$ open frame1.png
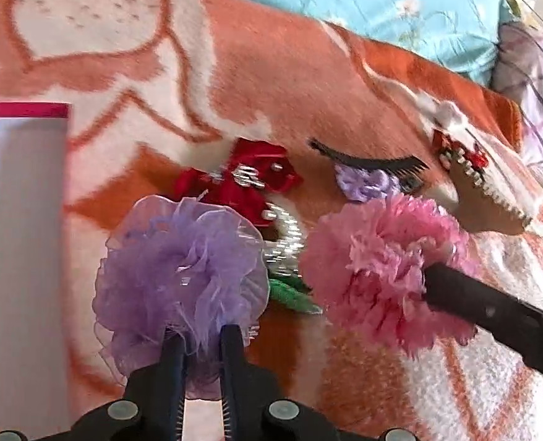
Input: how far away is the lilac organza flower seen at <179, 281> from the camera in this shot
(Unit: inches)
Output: 4.6 inches
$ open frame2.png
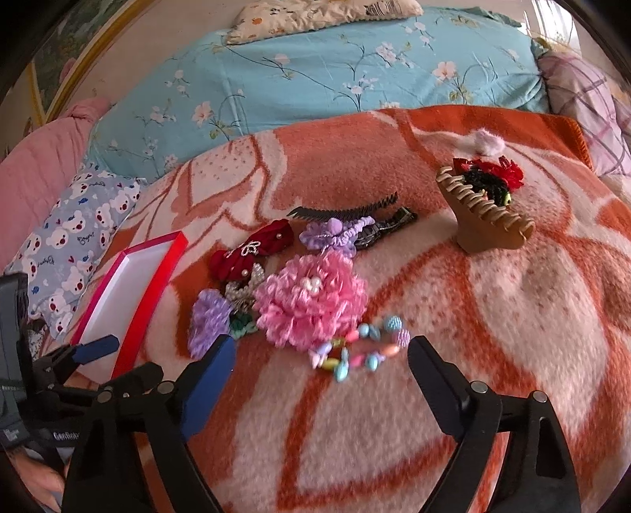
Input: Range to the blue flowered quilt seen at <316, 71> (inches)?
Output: 15.4 inches
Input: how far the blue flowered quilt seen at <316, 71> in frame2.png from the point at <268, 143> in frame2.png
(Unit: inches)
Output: 7.8 inches
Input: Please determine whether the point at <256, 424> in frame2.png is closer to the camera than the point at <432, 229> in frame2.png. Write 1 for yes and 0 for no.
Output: 1
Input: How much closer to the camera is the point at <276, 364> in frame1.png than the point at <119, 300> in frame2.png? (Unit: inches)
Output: 2.4 inches
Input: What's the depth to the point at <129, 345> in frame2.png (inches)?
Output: 8.6 inches
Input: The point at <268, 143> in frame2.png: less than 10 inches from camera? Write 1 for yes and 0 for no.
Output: 0
